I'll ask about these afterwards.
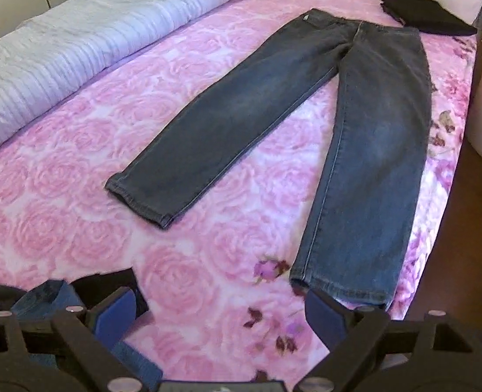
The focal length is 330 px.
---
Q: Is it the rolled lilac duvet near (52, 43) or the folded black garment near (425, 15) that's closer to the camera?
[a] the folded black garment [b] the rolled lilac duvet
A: b
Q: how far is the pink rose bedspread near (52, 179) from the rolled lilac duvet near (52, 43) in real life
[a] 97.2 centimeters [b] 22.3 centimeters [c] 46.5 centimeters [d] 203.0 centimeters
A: c
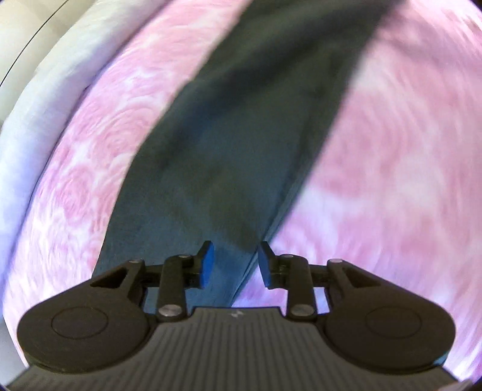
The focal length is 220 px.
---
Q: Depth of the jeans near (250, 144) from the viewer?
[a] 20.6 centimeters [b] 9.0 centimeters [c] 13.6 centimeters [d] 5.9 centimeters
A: a
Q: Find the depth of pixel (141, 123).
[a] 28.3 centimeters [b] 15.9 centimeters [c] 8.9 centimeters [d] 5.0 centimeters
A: a
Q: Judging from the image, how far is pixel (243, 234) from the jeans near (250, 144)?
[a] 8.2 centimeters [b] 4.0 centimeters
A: a
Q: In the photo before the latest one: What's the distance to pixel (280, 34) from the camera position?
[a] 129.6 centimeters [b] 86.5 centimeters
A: b
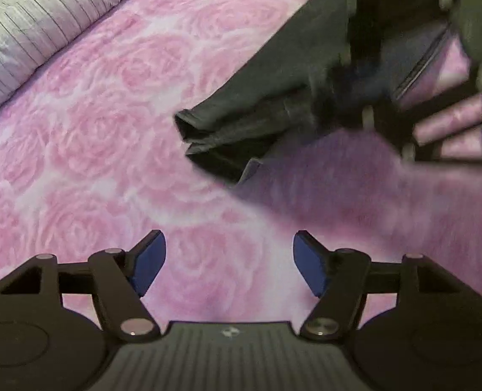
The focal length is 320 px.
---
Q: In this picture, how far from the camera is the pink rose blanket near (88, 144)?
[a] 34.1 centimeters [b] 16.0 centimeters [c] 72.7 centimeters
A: a
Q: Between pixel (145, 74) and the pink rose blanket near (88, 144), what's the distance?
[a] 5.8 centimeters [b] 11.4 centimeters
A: b
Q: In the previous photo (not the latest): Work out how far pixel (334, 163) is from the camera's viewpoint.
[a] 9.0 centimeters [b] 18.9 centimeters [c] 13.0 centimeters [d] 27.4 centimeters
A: b
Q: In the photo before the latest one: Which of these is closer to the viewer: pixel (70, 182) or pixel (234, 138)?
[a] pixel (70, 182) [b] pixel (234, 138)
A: b
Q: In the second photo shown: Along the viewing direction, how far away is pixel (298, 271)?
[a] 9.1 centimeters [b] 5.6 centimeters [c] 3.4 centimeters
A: a
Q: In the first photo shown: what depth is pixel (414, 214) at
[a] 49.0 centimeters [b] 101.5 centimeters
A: a
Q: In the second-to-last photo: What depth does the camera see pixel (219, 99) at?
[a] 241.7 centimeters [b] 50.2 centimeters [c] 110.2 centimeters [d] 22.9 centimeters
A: d
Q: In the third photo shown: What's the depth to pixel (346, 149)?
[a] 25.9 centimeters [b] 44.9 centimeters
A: a
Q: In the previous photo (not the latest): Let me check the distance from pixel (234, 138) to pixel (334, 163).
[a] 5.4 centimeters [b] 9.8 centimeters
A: b
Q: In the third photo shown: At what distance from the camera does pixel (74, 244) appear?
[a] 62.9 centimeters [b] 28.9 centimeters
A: b
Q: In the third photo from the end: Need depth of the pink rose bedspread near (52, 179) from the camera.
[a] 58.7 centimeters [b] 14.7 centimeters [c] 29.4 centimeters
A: a
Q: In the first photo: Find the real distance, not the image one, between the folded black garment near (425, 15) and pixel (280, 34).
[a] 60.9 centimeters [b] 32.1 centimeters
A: a
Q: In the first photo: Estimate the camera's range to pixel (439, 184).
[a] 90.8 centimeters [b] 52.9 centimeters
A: b
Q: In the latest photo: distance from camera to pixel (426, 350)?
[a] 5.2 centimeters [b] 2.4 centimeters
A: a
